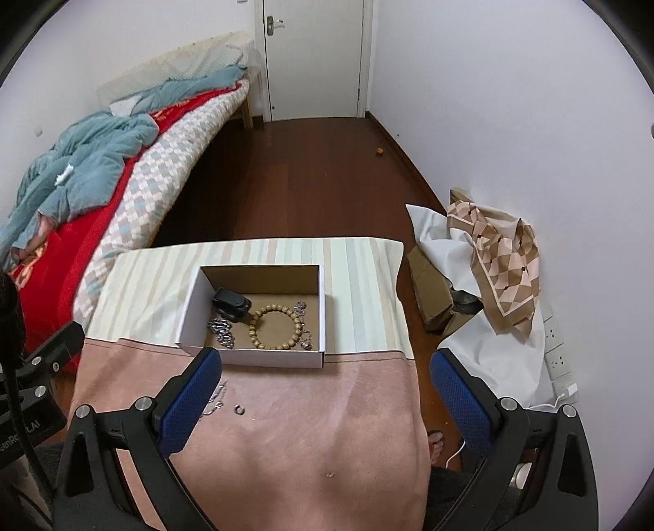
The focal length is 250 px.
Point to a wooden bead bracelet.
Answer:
[276, 329]

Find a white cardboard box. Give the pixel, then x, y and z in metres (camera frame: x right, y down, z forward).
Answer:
(189, 304), at (-0.179, 0.036, 0.298)

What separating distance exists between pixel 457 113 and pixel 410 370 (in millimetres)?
1043

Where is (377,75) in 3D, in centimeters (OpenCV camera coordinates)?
(42.7, -163.7, 151.9)

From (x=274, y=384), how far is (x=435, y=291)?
59.2cm

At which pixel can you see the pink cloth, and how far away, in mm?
[327,408], 290 mm

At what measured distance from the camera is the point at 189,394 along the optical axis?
0.243ft

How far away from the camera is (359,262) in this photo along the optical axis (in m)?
0.427

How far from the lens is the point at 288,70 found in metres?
1.561

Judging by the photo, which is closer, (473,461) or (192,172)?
(473,461)

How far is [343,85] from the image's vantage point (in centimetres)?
173.4

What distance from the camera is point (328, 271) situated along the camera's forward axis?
415 mm

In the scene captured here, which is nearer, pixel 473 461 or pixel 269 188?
pixel 473 461

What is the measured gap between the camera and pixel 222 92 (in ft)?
3.819

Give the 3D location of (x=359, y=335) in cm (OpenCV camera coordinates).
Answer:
(4.9, 8.2, 34.9)

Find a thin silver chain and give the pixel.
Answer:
(215, 402)

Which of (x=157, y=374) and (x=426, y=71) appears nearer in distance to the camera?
(x=157, y=374)

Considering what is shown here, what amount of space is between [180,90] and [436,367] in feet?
6.884

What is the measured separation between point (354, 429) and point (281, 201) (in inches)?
44.98

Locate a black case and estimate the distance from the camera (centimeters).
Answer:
(230, 304), 31.5 centimeters

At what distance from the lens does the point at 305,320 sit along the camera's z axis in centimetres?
36.2

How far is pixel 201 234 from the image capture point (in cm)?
109.1
